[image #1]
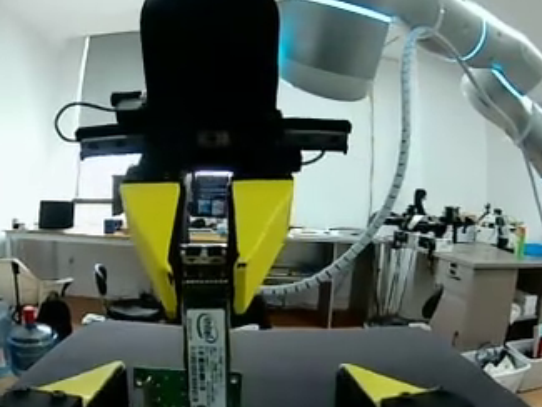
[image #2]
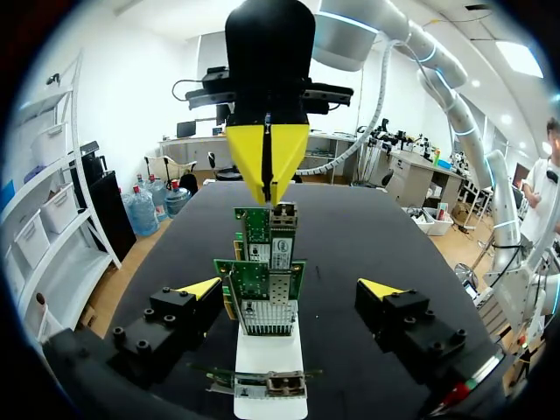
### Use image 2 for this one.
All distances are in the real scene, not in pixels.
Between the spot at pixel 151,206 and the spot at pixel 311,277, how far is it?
~1.75 m

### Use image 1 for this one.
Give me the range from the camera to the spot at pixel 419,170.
~2.94 m

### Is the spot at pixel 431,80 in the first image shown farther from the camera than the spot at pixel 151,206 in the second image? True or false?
true

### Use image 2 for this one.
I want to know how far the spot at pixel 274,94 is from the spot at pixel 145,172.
~2.55 m

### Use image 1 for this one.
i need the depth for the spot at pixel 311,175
~2.99 m

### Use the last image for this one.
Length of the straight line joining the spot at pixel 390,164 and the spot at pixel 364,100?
~1.38 m

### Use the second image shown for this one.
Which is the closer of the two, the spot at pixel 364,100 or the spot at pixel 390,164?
the spot at pixel 390,164

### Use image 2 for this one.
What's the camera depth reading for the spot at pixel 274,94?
~0.12 m

